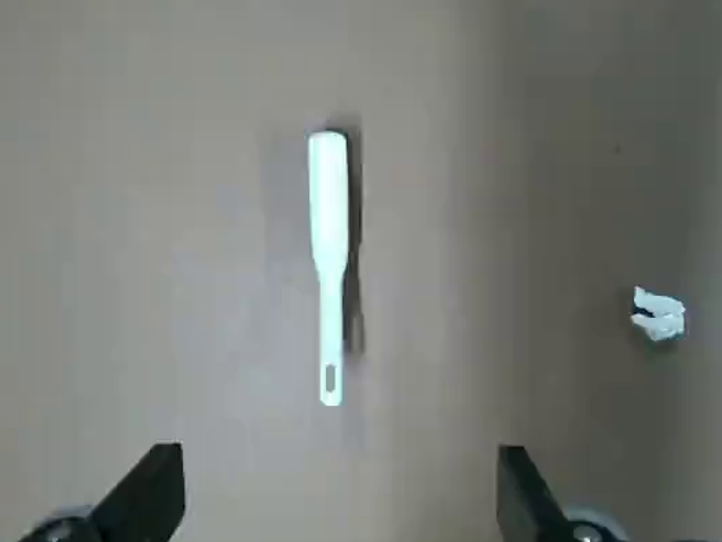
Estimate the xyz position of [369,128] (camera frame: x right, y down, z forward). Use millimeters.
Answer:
(9, -153, 579)

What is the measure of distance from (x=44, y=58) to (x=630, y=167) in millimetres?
646

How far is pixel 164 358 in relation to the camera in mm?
629

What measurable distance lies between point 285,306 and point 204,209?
5.54 inches

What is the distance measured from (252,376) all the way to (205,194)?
0.215 meters

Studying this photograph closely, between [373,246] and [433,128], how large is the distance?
0.471 feet

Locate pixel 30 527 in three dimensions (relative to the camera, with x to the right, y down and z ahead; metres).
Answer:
(-0.414, 0.322, 0.665)

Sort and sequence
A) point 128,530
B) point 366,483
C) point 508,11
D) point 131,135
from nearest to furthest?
1. point 128,530
2. point 508,11
3. point 131,135
4. point 366,483

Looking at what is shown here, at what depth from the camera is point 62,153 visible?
601 mm

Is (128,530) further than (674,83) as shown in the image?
No

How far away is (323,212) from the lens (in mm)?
562

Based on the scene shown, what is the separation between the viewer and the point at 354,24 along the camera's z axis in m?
0.565

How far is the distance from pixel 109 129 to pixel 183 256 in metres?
0.160

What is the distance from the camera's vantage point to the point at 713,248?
1.892 feet

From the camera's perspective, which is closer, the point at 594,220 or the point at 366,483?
the point at 594,220

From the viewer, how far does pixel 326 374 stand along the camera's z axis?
598mm

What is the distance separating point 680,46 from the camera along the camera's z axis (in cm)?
55.0

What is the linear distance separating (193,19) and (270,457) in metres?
0.501

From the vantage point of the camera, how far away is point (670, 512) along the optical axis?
62.2 centimetres

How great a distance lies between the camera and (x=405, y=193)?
1.923ft

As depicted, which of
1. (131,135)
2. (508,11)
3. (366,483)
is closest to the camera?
(508,11)

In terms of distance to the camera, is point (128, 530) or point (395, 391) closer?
point (128, 530)

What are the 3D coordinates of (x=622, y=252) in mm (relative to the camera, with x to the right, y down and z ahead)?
(289, -20, 582)
